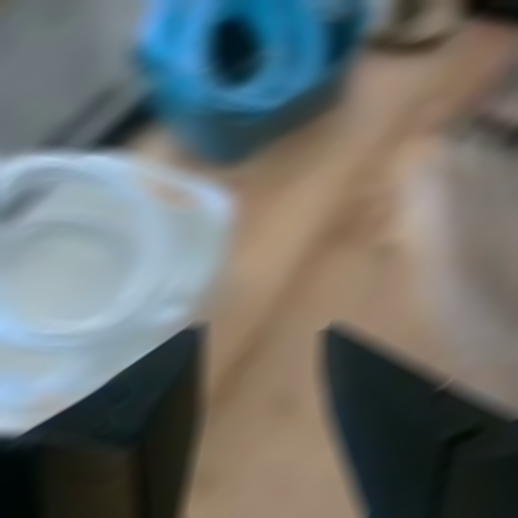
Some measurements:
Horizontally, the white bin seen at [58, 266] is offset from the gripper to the left.
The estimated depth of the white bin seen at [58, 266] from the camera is 0.333 m.
